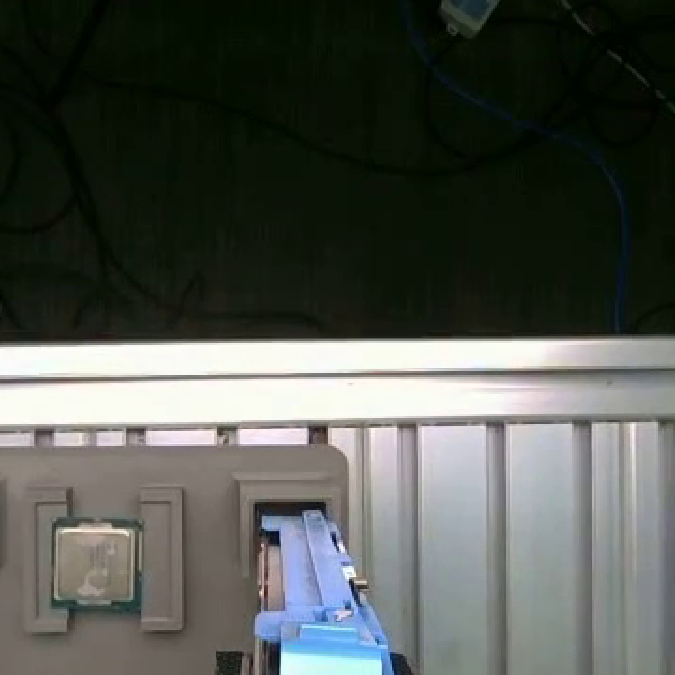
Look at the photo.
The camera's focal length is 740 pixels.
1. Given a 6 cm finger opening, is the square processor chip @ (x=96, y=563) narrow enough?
Yes
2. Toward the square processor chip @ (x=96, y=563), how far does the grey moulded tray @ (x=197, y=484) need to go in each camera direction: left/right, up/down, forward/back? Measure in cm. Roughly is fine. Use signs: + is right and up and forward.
(-4, -3, -1)
